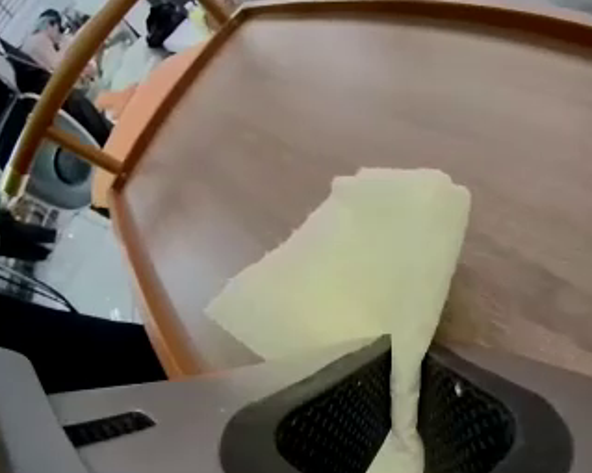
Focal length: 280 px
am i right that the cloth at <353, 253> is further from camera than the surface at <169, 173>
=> No
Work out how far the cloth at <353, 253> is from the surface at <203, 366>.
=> 123 millimeters
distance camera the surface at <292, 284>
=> 136 millimeters
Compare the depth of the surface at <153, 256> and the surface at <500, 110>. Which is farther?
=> The surface at <153, 256>
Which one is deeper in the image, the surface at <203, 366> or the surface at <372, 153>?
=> The surface at <203, 366>
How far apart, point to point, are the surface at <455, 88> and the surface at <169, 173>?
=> 261 millimeters
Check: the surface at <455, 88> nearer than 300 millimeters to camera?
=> Yes
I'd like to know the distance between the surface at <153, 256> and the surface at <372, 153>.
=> 203 millimeters
